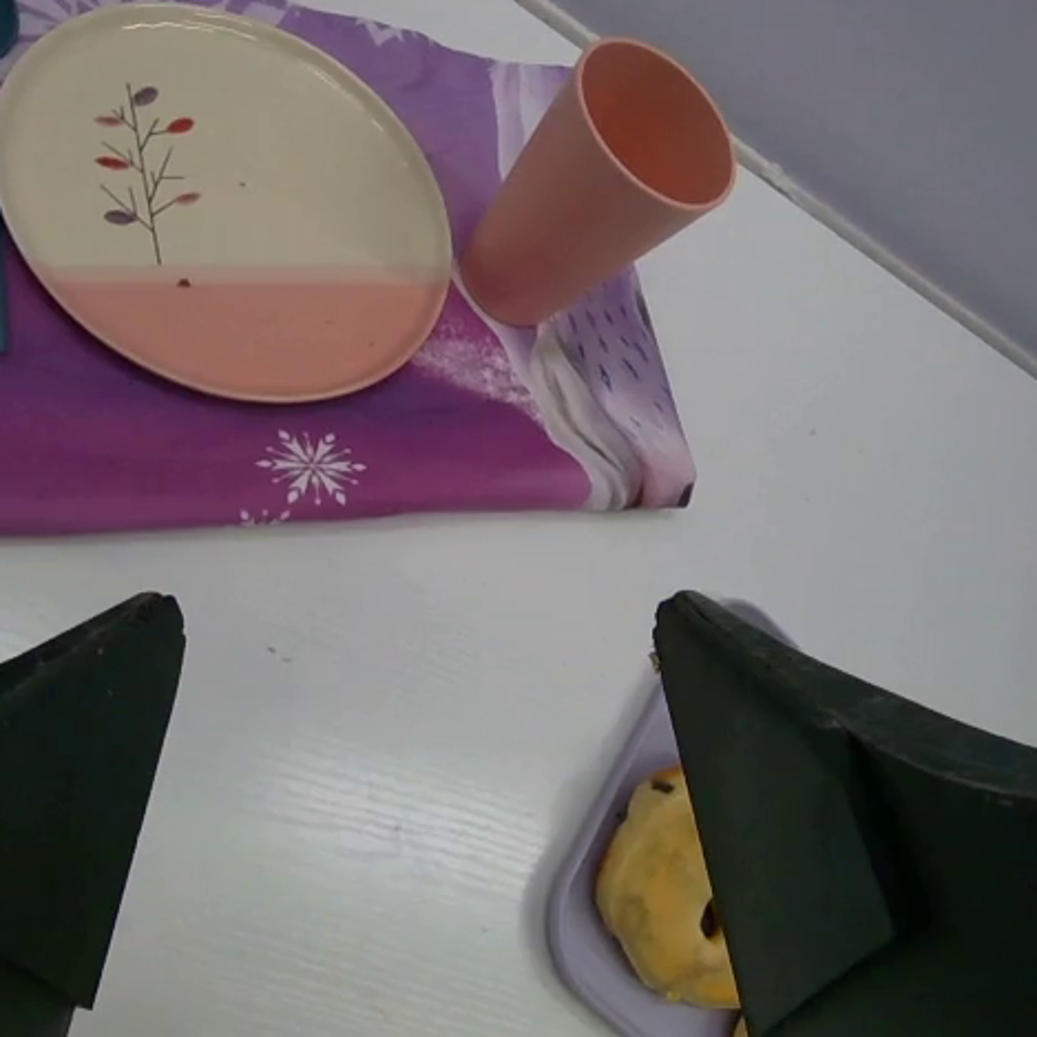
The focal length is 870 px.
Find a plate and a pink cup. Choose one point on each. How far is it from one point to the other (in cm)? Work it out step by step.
Plate: at (215, 197), depth ≈ 38.9 cm
Pink cup: at (591, 186), depth ≈ 35.8 cm
Offset in the image plane ≈ 16.5 cm
Depth offset = 38.9 - 35.8 = 3.1 cm
Total distance = √(offset in the image plane² + depth offset²) = √(16.5² + 3.1²) = 16.8 cm
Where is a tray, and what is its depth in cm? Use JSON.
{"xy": [584, 907], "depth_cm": 37.2}
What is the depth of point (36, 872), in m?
0.098
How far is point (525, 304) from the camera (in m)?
0.441
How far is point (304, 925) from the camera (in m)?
0.319
